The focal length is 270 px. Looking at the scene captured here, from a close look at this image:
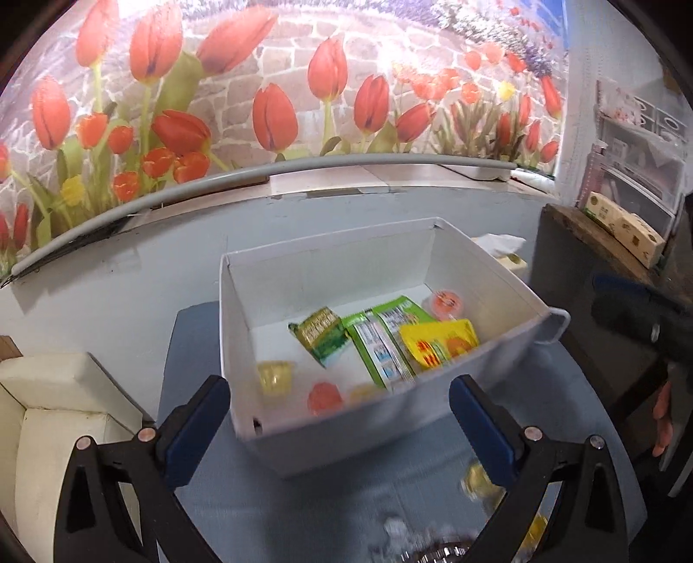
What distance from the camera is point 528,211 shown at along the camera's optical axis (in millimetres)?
523

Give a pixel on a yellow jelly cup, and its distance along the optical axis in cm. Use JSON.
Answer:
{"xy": [275, 377], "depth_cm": 26.5}

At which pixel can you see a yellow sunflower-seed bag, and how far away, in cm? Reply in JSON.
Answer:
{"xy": [438, 342], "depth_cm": 26.2}

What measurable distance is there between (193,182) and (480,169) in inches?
22.29

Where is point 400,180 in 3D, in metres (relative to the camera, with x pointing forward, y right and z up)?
(0.453, 0.110, 0.222)

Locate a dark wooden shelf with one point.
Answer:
(607, 269)

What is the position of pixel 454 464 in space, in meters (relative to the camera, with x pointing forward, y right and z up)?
(0.209, 0.112, -0.163)

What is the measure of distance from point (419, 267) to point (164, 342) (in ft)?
1.771

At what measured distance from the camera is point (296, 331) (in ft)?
1.028

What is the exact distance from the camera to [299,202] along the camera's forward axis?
0.399 meters

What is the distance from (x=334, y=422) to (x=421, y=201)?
1.376ft

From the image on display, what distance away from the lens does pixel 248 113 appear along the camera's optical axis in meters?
0.273

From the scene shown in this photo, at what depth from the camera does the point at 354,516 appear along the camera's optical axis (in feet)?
0.580

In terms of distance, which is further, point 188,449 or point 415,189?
point 415,189

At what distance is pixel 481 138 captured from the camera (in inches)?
16.04

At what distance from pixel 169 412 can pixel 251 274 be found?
0.643 ft

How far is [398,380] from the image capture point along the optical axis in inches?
10.53

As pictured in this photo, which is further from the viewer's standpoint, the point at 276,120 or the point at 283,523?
the point at 276,120

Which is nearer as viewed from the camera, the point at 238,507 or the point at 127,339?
the point at 238,507

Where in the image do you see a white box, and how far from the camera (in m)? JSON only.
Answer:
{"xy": [342, 427], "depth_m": 0.158}

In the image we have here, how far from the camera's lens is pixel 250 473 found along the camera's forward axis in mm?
204

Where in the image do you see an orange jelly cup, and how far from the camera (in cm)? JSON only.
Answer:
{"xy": [446, 301], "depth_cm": 33.7}

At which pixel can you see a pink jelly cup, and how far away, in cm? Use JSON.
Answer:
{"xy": [325, 396], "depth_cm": 25.4}
